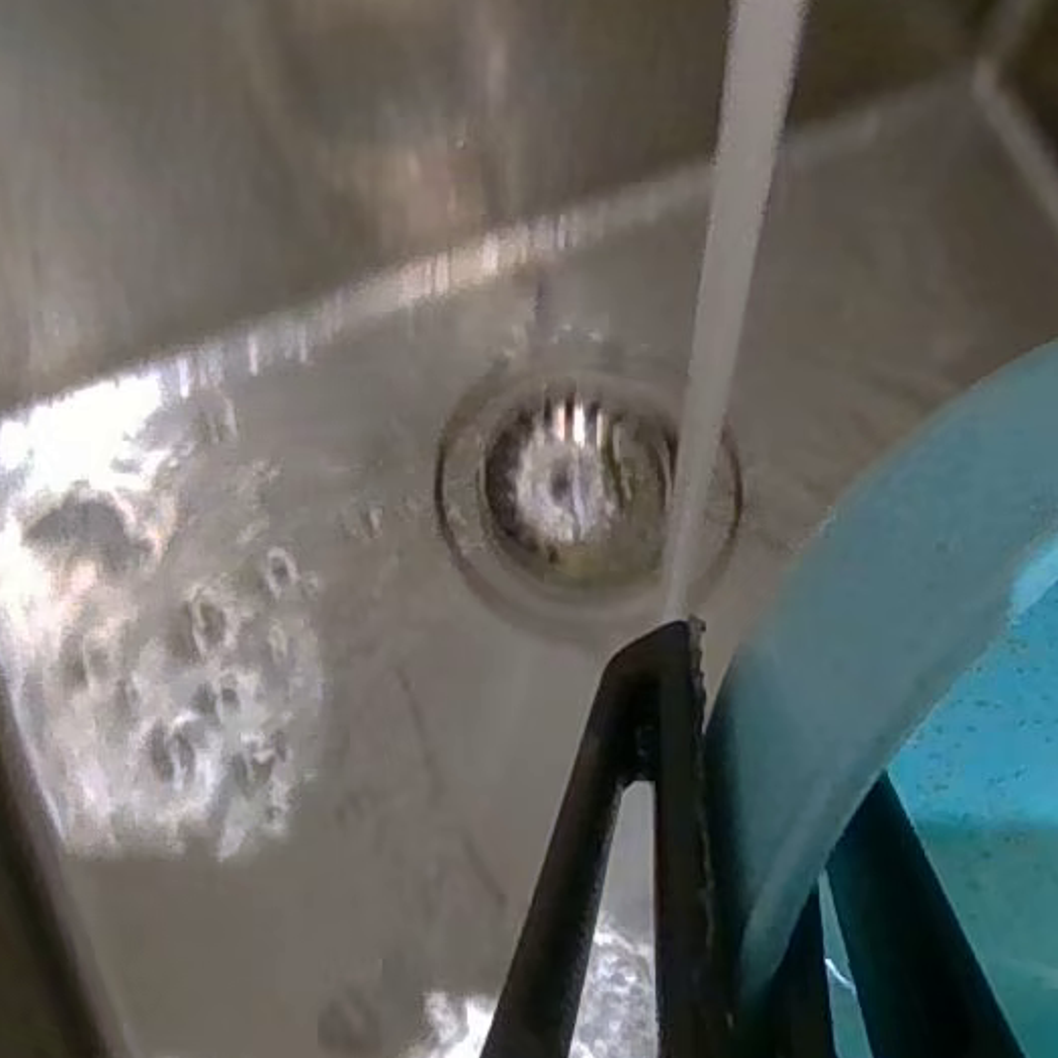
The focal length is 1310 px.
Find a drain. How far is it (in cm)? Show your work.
Position in the image: (553, 490)
Edge pixels: (543, 626), (565, 360)
Apparent size = √((565 − 543)² + (626 − 360)²) = 267 px
Real size ≈ 10.3 cm
Distance = focal length × real size / apparent size = 1310 × 10.3 / 267 = 50.5 cm
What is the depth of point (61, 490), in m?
0.476
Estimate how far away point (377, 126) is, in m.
0.422
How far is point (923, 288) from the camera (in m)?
0.507
